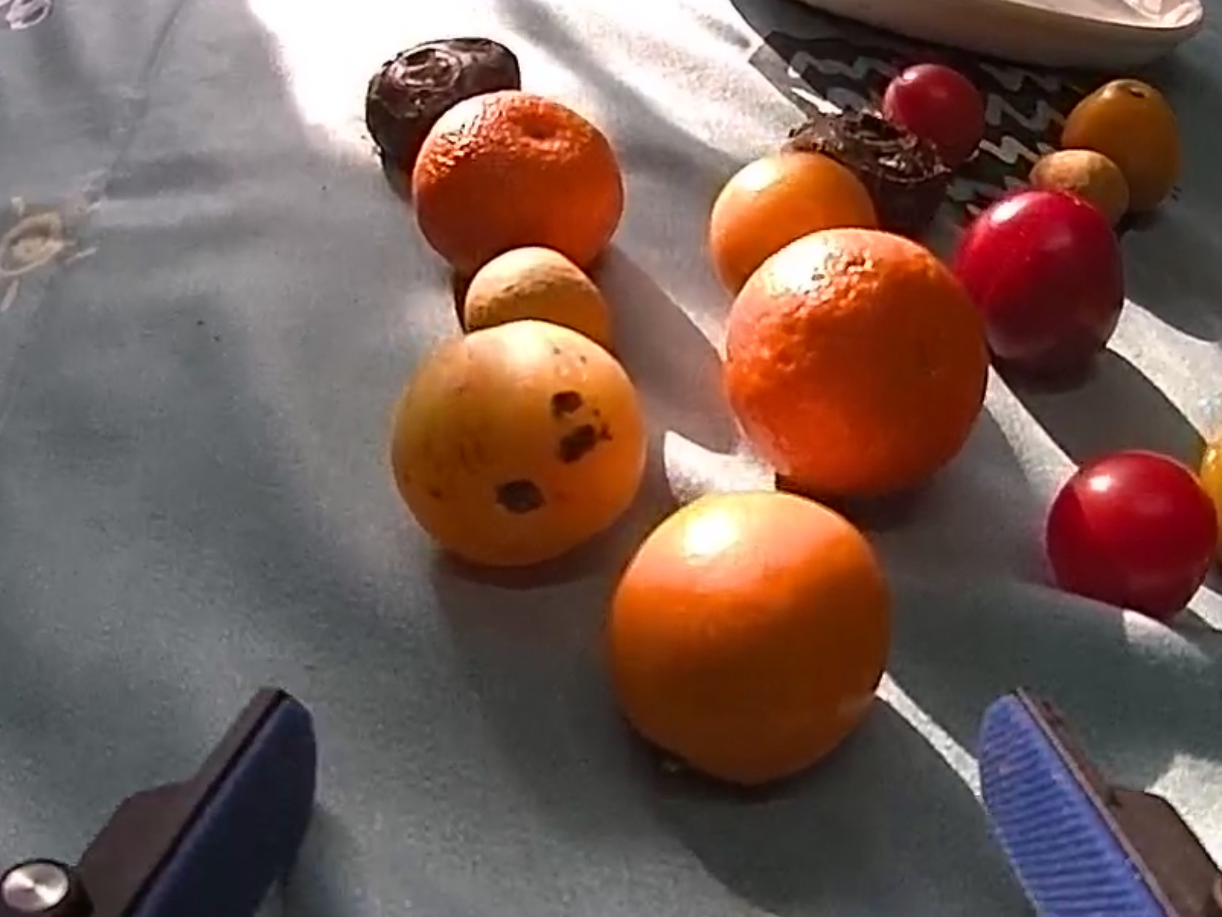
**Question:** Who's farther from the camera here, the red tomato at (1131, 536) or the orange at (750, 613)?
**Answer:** red tomato

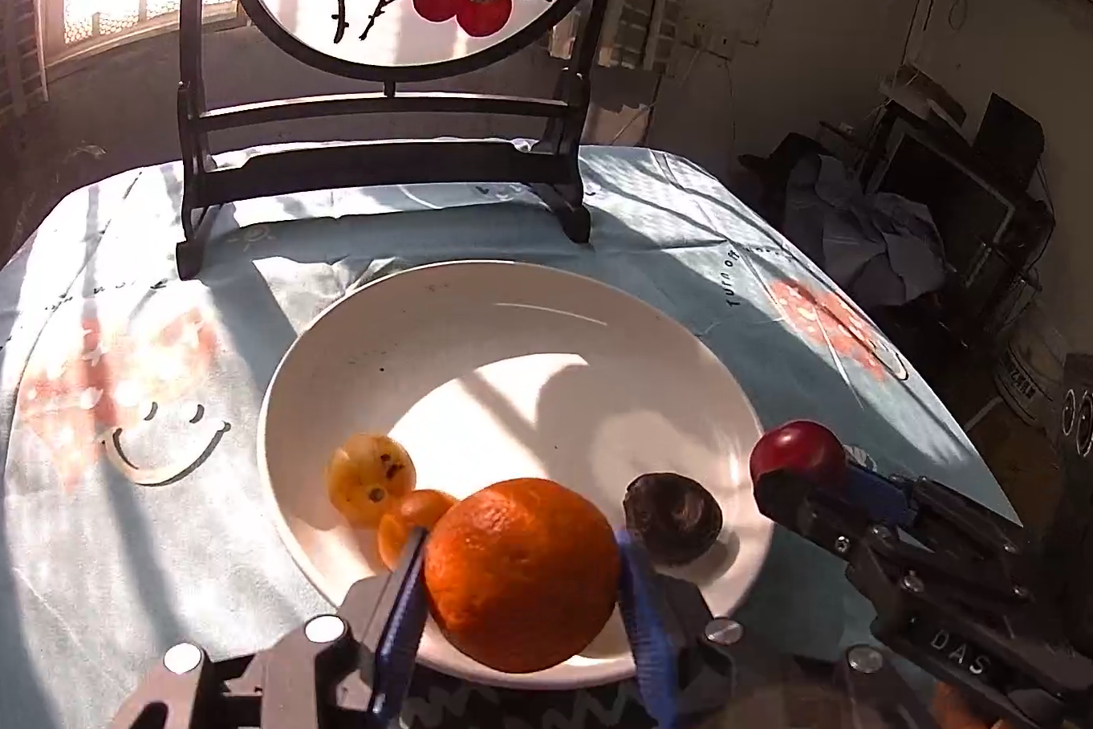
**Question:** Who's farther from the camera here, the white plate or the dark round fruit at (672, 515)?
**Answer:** white plate

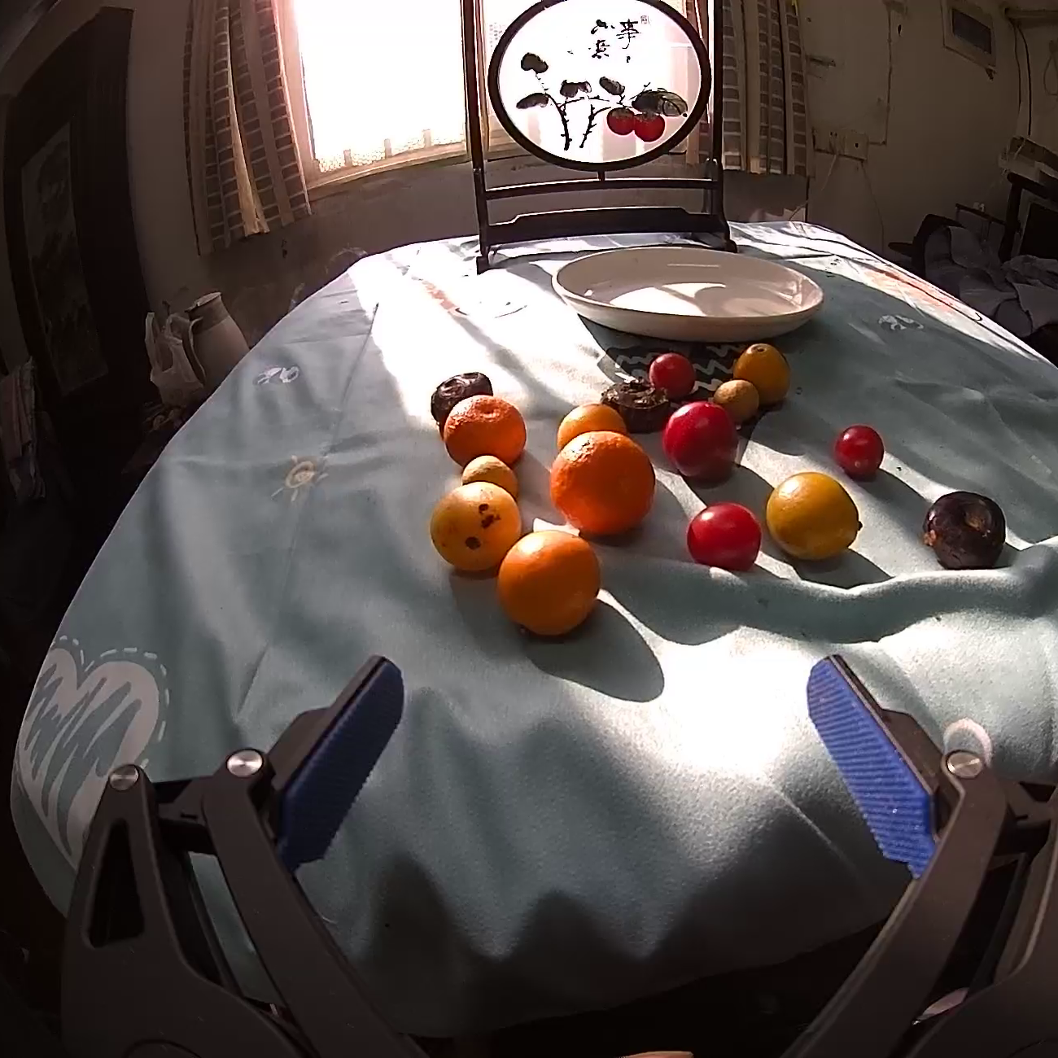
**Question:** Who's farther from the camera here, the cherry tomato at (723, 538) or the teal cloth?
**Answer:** cherry tomato

